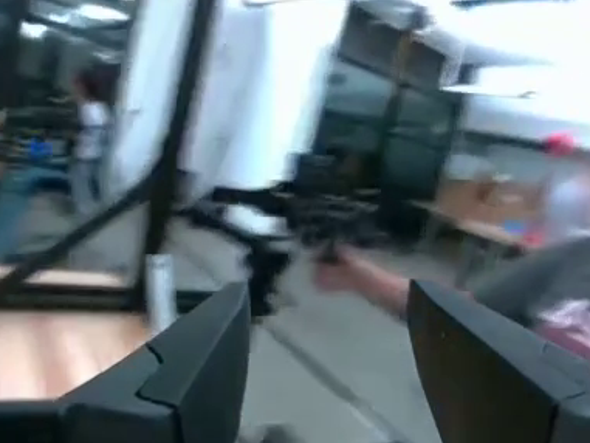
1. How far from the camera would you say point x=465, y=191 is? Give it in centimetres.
Approximately 498.4 cm.
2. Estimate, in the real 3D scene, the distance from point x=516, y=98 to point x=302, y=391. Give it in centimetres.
They're about 346.7 cm apart.
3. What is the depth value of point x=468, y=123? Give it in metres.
Estimated at 4.956 m.
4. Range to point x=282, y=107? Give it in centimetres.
Depth: 431.6 cm.
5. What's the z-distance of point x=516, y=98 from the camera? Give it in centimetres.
It's about 465.9 cm away.
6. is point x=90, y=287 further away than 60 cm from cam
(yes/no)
yes
